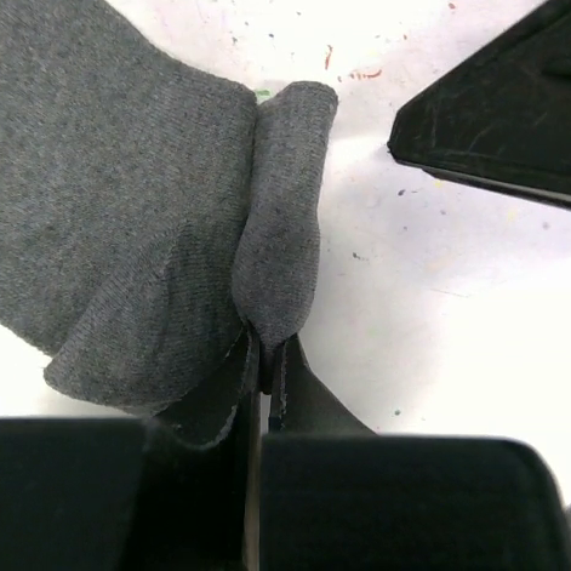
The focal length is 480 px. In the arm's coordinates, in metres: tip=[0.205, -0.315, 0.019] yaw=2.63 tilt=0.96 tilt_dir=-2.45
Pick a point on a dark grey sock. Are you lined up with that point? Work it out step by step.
Dark grey sock: pixel (277, 258)
Spot straight below the gripper: (268, 337)
Error right in the image ≈ -0.003 m
Error up in the image ≈ 0.025 m
Image right, in the arm's axes = (cos(yaw), sin(yaw)) = (cos(2.63), sin(2.63)) = (-0.872, 0.490)
Image up, in the arm's axes = (-sin(yaw), cos(yaw)) = (-0.490, -0.872)
Move = error right × image right + error up × image up = -0.003 × (-0.872, 0.490) + 0.025 × (-0.490, -0.872) = (-0.010, -0.023) m
New position = tip + move = (0.205, -0.315) + (-0.010, -0.023) = (0.195, -0.338) m
Length of the move = √((-0.010)² + (-0.023)²) = 0.025 m
Lined up (within 0.02 m)? 0.025 ≥ 0.02, so no
